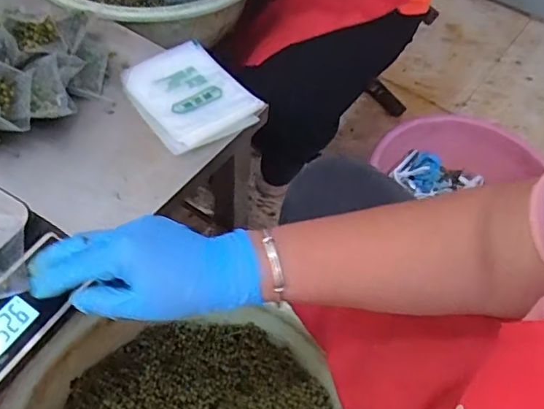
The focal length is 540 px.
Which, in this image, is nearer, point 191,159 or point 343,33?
point 191,159

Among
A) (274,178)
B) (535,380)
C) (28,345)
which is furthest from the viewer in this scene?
(274,178)

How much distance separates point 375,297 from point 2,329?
305 mm

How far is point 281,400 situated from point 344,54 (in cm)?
54.9

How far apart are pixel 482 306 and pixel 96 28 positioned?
0.580 meters

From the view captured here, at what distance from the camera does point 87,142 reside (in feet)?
1.965

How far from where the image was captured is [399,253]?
0.393m

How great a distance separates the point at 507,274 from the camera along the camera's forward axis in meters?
0.374

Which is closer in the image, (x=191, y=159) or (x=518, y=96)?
(x=191, y=159)

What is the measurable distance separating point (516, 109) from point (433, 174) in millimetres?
409

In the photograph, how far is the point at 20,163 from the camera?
57.4 centimetres

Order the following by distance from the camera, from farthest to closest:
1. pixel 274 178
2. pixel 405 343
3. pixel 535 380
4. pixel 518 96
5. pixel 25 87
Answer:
pixel 518 96 > pixel 274 178 > pixel 25 87 > pixel 405 343 > pixel 535 380

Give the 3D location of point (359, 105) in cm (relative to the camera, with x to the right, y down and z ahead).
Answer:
(20.9, -23.5, 127.5)

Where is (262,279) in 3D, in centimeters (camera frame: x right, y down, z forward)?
(-0.7, 5.3, 38.3)

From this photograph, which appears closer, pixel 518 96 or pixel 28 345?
pixel 28 345

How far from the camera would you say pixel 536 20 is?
5.554 feet

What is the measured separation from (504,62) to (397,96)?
16.22 inches

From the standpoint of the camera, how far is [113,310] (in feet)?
1.232

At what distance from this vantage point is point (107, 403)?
58.2 centimetres

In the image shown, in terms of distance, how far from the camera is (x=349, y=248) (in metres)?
0.390

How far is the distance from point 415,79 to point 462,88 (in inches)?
5.04

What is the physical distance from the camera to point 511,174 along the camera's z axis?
46.19 inches

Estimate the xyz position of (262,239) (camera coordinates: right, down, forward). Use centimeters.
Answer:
(-0.7, 2.5, 38.5)
